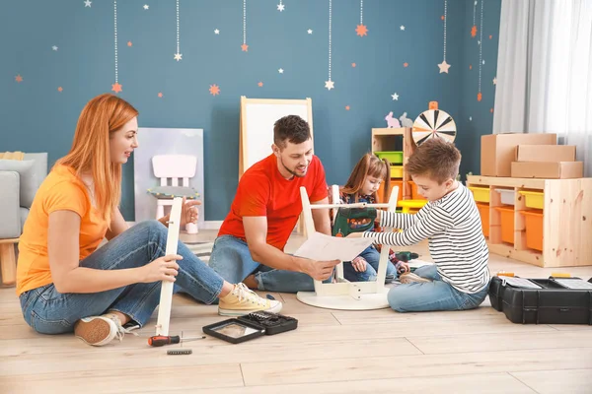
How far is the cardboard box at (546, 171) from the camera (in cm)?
293.9
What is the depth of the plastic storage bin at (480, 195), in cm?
352.5
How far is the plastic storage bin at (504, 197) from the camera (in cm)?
324.6
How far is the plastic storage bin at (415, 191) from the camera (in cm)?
419.1
